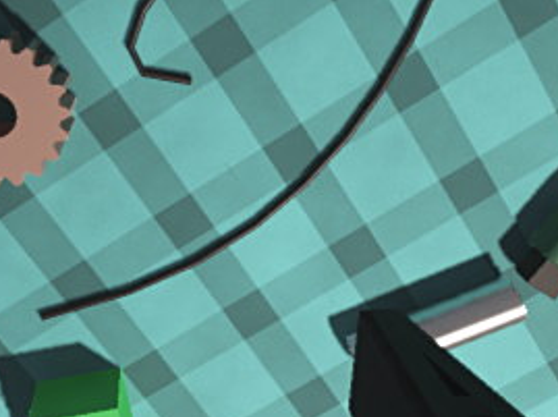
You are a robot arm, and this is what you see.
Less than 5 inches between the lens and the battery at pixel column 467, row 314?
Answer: no
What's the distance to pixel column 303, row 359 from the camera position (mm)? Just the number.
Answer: 299
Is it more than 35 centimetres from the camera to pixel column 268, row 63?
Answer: no
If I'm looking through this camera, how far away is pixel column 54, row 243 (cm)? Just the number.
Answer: 26
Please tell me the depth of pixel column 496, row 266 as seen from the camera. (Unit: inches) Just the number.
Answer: 12
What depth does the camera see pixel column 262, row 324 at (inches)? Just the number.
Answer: 11
